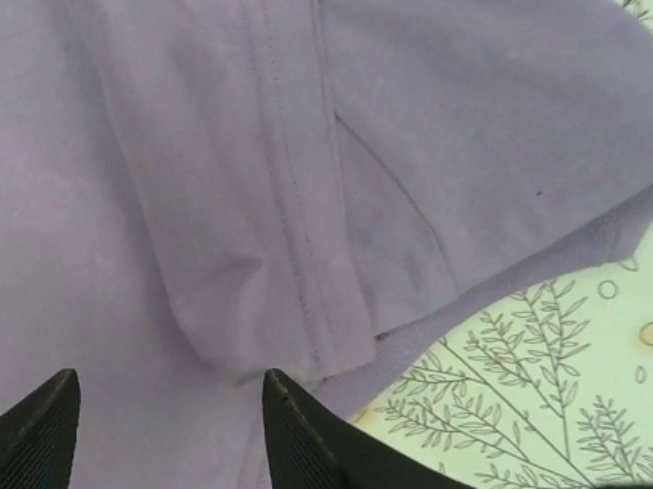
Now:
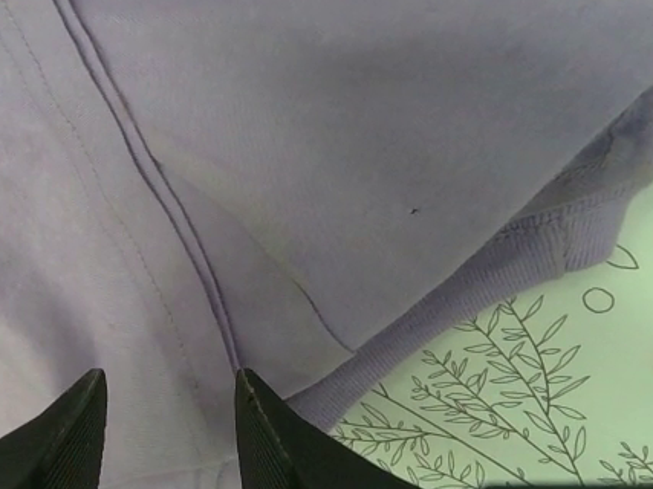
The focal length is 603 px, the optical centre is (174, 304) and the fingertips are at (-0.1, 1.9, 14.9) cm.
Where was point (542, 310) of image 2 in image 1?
[571, 291]
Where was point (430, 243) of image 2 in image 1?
[541, 220]
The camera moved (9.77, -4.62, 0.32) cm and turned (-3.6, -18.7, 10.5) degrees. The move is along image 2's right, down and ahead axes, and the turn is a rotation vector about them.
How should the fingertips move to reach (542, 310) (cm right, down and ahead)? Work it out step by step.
In image 1: (571, 291)
Lens distortion: small
Without the rotation = (571, 291) rotated by (3.6, 18.7, -10.5) degrees = (934, 120)
Parallax in x = 934 - 542 = 392 px
Pixels from centre = 934 - 174 = 760 px
Depth = (focal length × move right - pixels from centre × move ahead) / parallax = (603 × 9.77 - 760 × 0.32) / 392 = (5891.31 - 243.2) / 392 = 5648.11 / 392 = 14.4 cm
Right of the camera = (x - centre x) × depth / focal length = (542 - 174) × 14.4 / 603 = 8.8 cm
Down from the camera = (y - centre y) × depth / focal length = (310 - 304) × 14.4 / 603 = 0.1 cm
From the fingertips = (right, down, depth) - fingertips = (8.8, 0.1, 14.4) - (-0.1, 1.9, 14.9) = (8.9, -1.8, -0.5) cm
Would closing now pinch that exact spot? no
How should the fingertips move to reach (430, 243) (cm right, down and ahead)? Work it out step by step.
In image 1: (541, 220)
Lens distortion: small
Without the rotation = (541, 220) rotated by (3.6, 18.7, -10.5) degrees = (866, 36)
Parallax in x = 866 - 430 = 436 px
Pixels from centre = 866 - 174 = 692 px
Depth = (focal length × move right - pixels from centre × move ahead) / parallax = (603 × 9.77 - 692 × 0.32) / 436 = (5891.31 - 221.44) / 436 = 5669.87 / 436 = 13.0 cm
Right of the camera = (x - centre x) × depth / focal length = (430 - 174) × 13.0 / 603 = 5.5 cm
Down from the camera = (y - centre y) × depth / focal length = (243 - 304) × 13.0 / 603 = -1.3 cm
From the fingertips = (right, down, depth) - fingertips = (5.5, -1.3, 13.0) - (-0.1, 1.9, 14.9) = (5.6, -3.2, -1.9) cm
Would closing now pinch that exact spot? no
